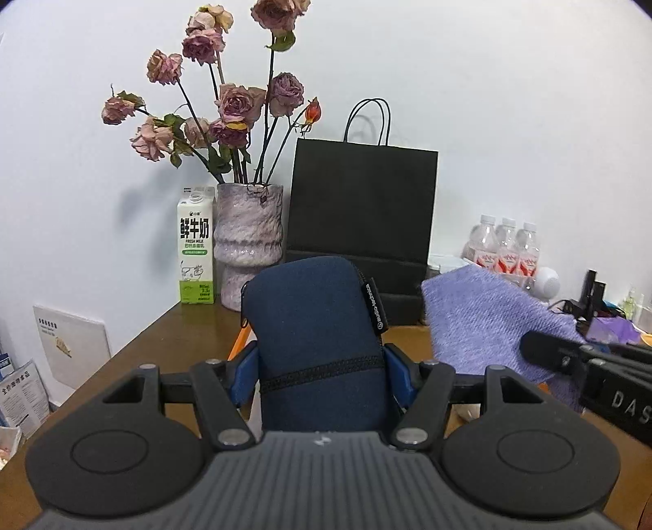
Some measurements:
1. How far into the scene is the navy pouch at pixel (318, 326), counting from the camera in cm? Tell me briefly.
13.5 cm from the camera.
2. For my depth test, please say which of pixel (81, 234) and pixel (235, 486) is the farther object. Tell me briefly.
Pixel (81, 234) is further away.
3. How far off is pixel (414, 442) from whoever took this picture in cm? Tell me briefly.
The depth is 5.7 cm.
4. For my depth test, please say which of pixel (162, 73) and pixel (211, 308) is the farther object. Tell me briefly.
Pixel (211, 308) is more distant.
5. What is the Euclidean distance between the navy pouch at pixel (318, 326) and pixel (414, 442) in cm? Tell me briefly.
Around 8.3 cm.
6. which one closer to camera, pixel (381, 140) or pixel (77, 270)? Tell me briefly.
Pixel (381, 140) is nearer.
